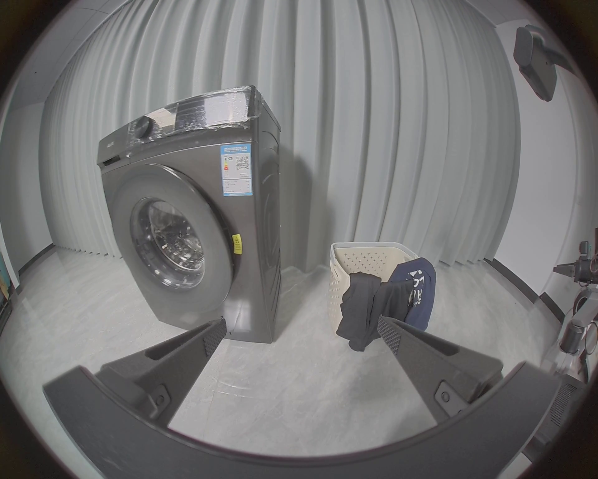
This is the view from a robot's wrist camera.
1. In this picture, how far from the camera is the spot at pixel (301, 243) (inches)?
Around 39 in
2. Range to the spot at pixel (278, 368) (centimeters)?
Around 51 cm
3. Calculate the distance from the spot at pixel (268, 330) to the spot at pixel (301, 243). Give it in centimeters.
Around 56 cm
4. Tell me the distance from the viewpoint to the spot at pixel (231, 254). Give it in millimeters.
Around 370 mm
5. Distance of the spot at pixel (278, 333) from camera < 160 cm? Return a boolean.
True
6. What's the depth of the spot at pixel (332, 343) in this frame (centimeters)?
Around 61 cm
